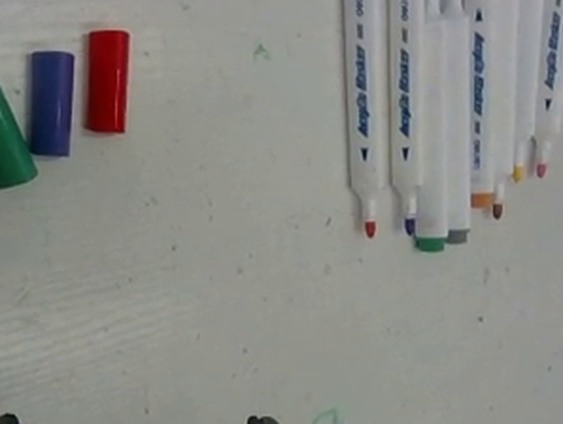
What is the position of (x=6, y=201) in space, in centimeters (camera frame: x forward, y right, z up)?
(21.6, -8.3, 0.3)

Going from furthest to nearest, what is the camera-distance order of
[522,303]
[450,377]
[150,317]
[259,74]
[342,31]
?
1. [522,303]
2. [450,377]
3. [342,31]
4. [259,74]
5. [150,317]

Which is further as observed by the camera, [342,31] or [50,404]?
[342,31]

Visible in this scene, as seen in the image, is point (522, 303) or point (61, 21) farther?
point (522, 303)

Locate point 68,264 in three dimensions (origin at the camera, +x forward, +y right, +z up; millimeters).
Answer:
(229, -68, -16)

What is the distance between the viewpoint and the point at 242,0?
0.26 meters

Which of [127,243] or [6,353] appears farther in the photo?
[127,243]

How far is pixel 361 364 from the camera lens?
0.31 metres

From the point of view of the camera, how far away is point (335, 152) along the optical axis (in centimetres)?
29.3

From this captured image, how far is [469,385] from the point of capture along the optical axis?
35.5cm

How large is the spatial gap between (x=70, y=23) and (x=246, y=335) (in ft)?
0.41

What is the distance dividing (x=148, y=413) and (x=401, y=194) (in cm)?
13.6

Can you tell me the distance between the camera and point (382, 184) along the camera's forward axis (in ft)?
0.97

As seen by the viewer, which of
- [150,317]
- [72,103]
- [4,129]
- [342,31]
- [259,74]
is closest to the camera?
[4,129]

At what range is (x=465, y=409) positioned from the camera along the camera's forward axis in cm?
35.5

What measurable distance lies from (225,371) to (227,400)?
0.01 meters

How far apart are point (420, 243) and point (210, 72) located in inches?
4.73

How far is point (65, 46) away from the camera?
0.735 feet

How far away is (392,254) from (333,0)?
10.3cm

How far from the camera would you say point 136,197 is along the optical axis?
0.24m

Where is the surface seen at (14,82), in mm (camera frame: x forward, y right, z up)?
(215, -79, 38)

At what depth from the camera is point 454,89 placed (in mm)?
316

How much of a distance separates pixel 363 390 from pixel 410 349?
1.21 inches
